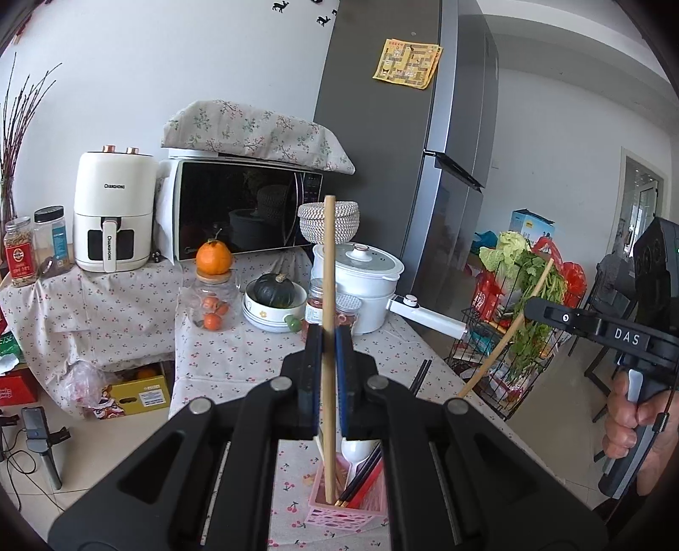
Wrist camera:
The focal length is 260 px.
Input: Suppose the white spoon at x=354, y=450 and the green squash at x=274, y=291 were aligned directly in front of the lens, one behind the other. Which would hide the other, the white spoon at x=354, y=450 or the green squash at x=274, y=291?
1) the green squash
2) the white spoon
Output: 2
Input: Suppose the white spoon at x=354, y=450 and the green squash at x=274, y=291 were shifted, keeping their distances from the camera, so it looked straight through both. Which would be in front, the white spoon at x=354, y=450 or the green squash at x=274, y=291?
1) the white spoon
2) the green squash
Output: 1
